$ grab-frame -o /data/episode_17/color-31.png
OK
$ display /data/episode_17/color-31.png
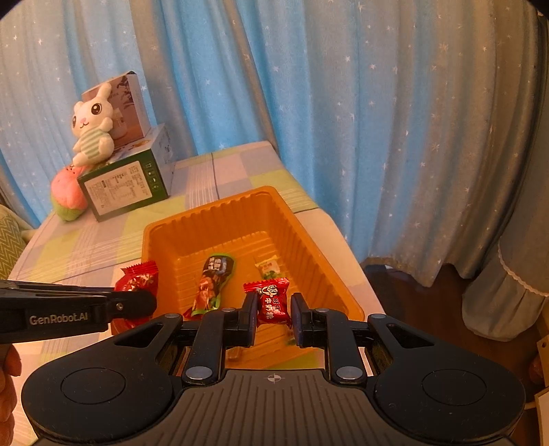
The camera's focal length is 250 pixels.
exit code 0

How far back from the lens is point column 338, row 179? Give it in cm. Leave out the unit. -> 84.7
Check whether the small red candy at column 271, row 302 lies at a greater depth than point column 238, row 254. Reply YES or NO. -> NO
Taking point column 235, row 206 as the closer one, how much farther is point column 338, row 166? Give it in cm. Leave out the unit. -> 42.5
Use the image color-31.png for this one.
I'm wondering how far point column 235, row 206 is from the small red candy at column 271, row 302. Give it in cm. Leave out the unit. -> 27.3
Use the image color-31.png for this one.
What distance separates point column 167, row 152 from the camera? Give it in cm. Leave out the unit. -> 62.1
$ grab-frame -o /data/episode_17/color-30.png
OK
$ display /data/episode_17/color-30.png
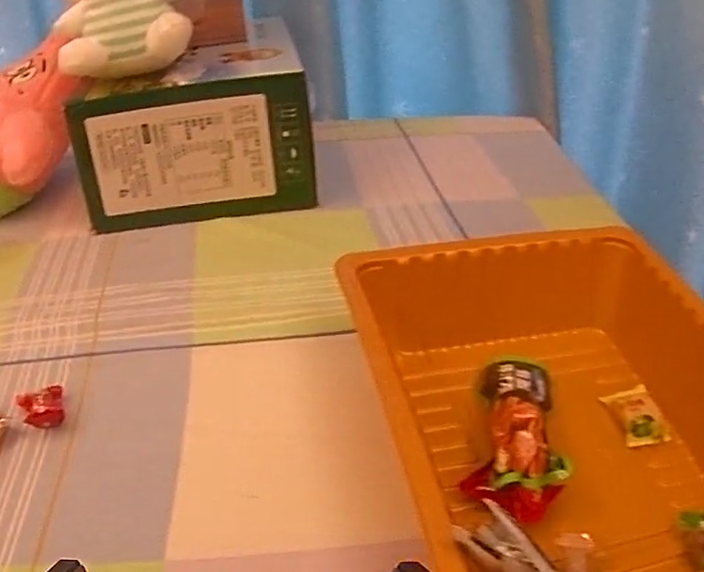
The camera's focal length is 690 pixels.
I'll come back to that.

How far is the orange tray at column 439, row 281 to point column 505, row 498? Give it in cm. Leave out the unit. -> 15.1
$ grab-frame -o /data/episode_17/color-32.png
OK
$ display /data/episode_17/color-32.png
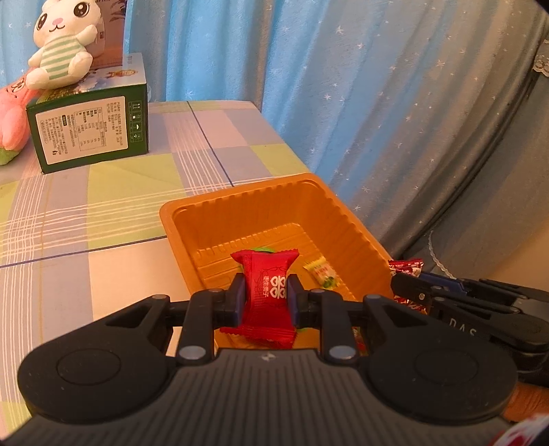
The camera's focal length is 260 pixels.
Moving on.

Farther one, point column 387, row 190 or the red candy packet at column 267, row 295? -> point column 387, row 190
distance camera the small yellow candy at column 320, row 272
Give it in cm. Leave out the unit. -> 30.2
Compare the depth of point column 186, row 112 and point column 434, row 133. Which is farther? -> point column 434, row 133
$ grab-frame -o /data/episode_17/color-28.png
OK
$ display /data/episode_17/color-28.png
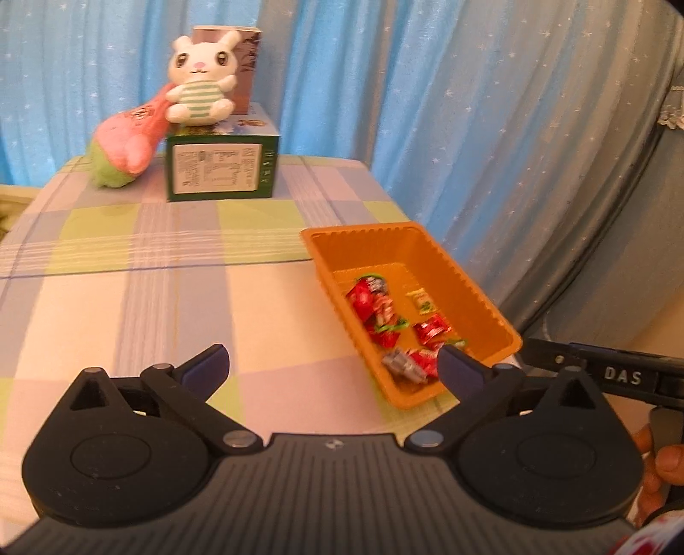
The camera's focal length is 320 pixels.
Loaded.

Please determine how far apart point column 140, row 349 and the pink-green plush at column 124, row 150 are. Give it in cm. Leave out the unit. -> 37.9
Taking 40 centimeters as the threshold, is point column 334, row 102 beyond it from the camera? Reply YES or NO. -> YES
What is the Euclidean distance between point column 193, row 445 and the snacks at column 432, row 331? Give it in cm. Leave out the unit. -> 39.1
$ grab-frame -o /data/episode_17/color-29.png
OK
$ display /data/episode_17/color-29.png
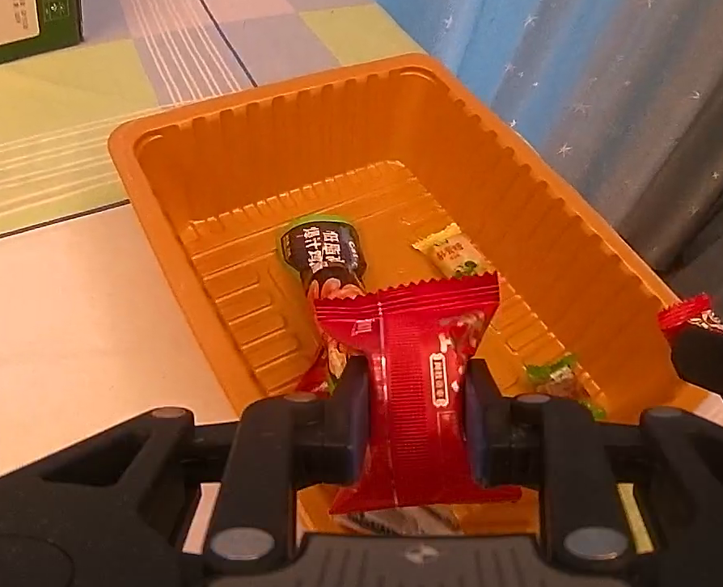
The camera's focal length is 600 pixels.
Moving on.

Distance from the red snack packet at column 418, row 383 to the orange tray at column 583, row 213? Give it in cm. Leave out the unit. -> 20.4
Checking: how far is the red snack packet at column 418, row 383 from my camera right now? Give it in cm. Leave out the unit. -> 14.3
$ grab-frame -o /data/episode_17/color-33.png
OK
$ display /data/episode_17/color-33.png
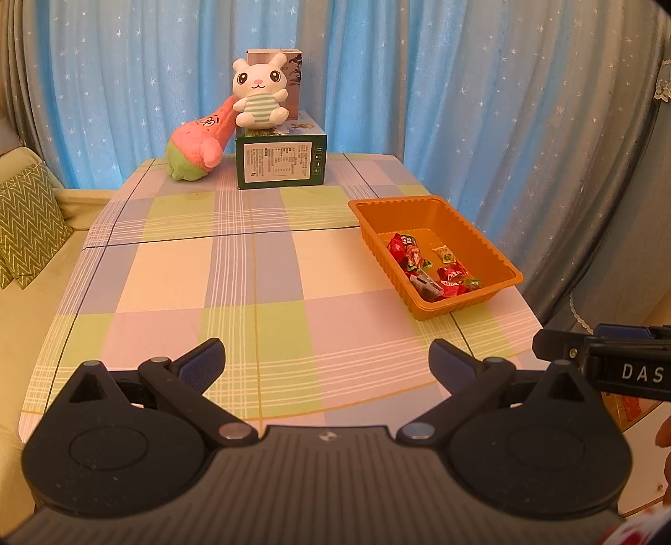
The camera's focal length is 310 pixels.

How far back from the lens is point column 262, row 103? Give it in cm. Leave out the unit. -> 60.3
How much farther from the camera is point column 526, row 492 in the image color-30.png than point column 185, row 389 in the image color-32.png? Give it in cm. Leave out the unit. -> 28.9
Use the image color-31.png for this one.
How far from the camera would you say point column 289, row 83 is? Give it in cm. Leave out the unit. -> 66.7
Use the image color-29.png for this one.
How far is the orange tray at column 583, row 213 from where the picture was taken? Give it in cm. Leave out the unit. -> 30.6
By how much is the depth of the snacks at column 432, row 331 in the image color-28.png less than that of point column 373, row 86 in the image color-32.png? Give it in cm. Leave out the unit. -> 28.1
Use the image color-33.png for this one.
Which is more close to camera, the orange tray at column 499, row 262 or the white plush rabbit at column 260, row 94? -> orange tray
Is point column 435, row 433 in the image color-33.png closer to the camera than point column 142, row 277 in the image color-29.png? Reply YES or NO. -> YES
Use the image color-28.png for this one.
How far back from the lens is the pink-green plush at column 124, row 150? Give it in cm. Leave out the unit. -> 46.0
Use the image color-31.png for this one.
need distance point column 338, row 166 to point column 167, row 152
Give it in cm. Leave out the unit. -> 53.3
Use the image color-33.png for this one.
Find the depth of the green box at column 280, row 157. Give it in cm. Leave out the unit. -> 66.0
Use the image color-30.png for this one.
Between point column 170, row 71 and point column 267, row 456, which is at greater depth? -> point column 170, row 71
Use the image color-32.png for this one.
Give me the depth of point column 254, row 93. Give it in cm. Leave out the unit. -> 61.4
